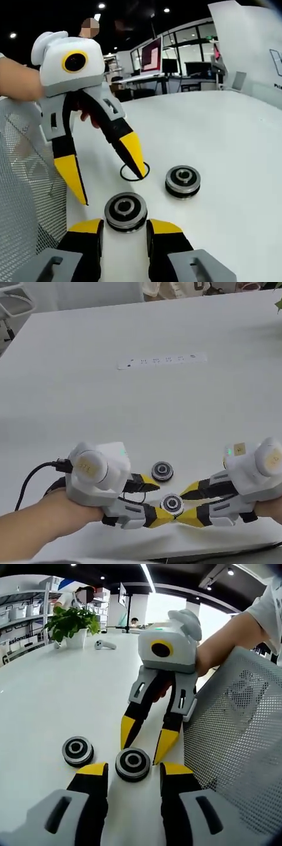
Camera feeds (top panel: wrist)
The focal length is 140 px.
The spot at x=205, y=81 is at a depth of 1.76m.
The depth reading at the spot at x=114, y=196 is 0.13m.
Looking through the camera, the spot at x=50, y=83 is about 0.11m away.
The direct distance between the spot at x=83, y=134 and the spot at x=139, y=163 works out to 0.25m.
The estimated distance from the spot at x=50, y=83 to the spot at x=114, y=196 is 0.14m.
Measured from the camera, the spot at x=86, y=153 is 0.25m away.
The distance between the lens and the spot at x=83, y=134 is 0.34m.
